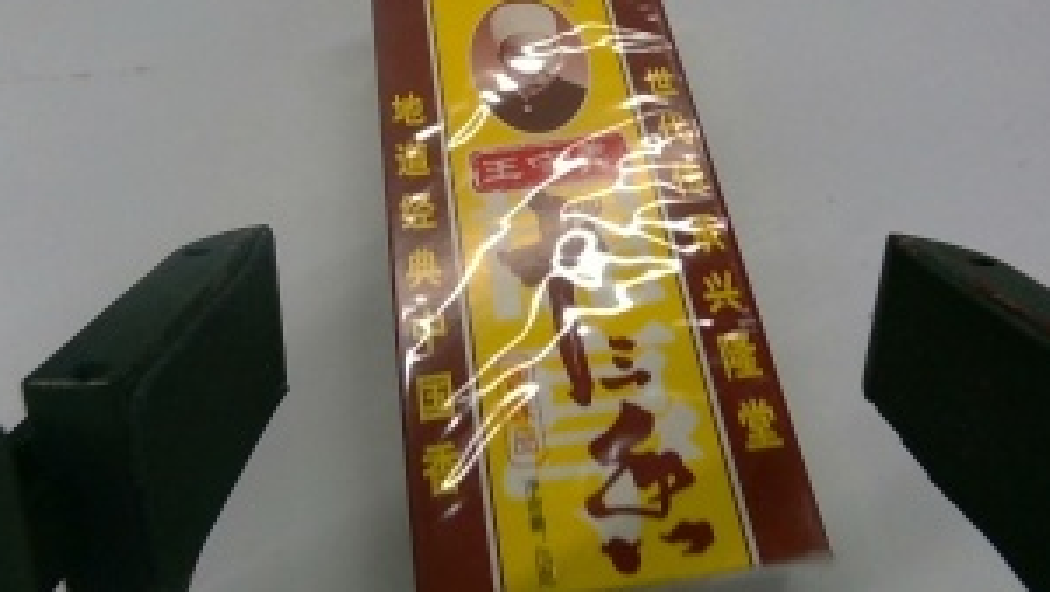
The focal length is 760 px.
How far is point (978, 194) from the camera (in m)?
0.158
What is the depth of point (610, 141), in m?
0.137
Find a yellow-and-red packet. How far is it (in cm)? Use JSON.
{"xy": [610, 481], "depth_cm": 10.9}
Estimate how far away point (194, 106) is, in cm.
17.0
